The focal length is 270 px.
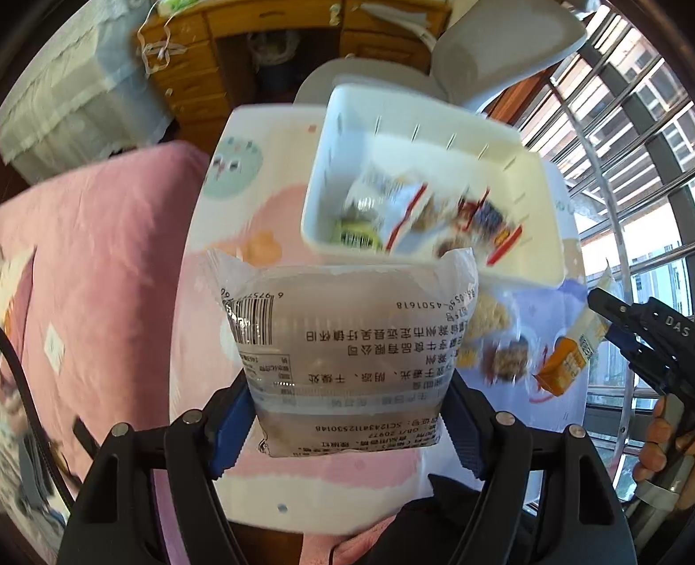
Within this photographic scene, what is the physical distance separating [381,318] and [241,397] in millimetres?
56

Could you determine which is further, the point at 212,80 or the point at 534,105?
the point at 212,80

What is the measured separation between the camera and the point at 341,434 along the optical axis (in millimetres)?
90

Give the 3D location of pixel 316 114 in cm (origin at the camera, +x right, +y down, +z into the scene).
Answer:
(-5.1, -28.3, 39.4)

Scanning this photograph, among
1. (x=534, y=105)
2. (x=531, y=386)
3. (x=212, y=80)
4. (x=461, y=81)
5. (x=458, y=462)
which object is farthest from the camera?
(x=212, y=80)

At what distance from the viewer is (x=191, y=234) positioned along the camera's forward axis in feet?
1.10

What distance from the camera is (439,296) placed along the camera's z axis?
8.2cm

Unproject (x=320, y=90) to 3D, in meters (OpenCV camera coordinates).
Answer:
(-0.077, -0.569, 0.661)

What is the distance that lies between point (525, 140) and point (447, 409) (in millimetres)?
924

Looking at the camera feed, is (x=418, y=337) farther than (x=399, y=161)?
No

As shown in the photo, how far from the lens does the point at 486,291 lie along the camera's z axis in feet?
1.02

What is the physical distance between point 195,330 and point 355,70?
87.5 centimetres

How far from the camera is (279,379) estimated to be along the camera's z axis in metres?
0.08

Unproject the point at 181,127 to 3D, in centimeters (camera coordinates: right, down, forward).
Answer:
(-88.8, -84.4, 109.5)

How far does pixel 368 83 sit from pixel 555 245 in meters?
0.72

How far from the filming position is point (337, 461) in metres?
0.28

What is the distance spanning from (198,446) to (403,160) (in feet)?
1.36

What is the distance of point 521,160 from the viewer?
347mm

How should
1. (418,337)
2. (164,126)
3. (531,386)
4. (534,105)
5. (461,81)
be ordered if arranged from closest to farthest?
(418,337) → (531,386) → (461,81) → (534,105) → (164,126)

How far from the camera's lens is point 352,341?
7.9cm

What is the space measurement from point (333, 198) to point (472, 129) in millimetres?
240

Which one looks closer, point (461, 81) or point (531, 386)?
point (531, 386)

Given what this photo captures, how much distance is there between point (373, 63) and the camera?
2.332 feet
